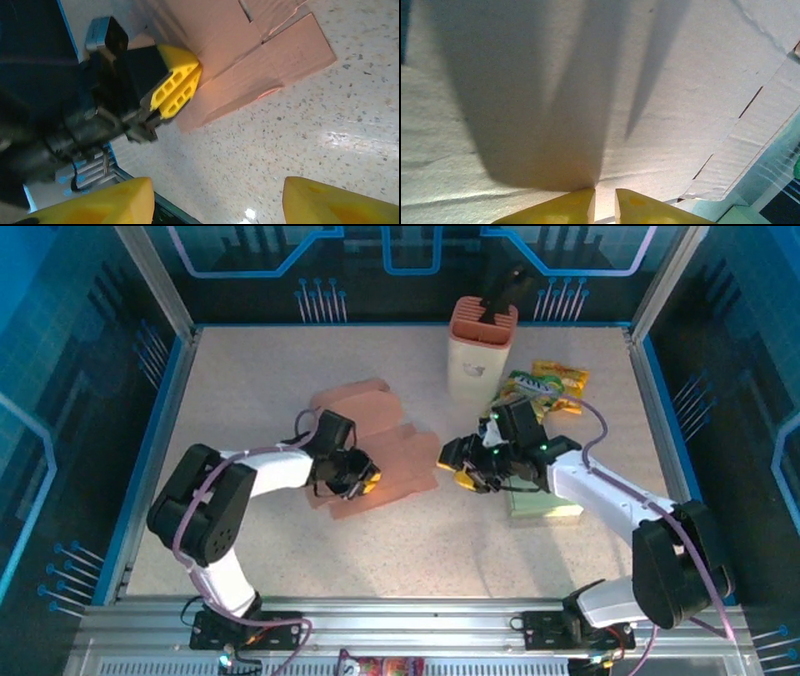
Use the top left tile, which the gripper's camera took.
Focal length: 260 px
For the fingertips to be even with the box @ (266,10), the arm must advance 12.6 centimeters.
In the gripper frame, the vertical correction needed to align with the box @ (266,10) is 4.3 centimeters up.
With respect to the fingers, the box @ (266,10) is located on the right.
